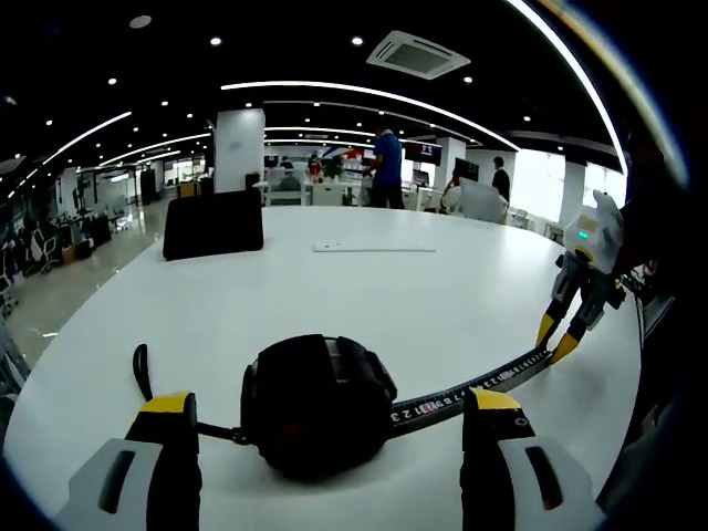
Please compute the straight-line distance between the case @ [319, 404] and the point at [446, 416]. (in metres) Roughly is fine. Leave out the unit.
0.13
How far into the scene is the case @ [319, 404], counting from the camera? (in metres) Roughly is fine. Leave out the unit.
0.09
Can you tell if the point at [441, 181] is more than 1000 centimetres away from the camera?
no
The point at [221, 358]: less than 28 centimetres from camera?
yes
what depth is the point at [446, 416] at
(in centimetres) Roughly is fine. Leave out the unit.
16
